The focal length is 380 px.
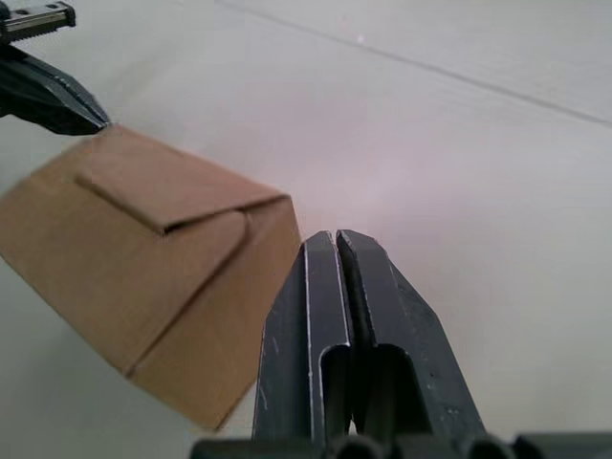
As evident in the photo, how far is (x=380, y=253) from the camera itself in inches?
3.06

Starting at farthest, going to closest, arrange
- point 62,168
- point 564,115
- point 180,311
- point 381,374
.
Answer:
point 564,115 → point 62,168 → point 180,311 → point 381,374

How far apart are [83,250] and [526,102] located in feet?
0.819

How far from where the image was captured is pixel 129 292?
10.8 centimetres

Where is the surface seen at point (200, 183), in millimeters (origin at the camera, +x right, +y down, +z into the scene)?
(-37, -15, 132)

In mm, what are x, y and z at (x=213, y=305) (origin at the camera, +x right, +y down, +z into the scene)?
(-27, 23, 112)

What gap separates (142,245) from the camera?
4.56 inches

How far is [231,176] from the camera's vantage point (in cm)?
13.7

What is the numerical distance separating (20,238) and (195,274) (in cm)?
8.0

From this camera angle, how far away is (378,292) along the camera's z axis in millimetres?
68

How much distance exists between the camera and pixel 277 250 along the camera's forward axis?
12.8 centimetres

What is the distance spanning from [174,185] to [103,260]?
0.033m

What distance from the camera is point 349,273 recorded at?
75mm

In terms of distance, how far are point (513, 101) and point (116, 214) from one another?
0.765 feet

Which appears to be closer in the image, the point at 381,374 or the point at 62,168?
the point at 381,374

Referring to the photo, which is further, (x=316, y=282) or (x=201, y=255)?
(x=201, y=255)

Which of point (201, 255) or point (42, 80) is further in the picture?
point (42, 80)

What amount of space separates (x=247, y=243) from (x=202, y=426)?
0.226 feet

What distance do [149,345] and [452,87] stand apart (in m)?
0.244

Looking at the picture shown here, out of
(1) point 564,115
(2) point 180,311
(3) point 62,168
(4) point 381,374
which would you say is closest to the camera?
(4) point 381,374

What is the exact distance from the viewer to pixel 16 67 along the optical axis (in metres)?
0.189

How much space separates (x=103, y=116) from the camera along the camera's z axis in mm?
192

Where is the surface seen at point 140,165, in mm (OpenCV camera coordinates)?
(-65, -24, 149)
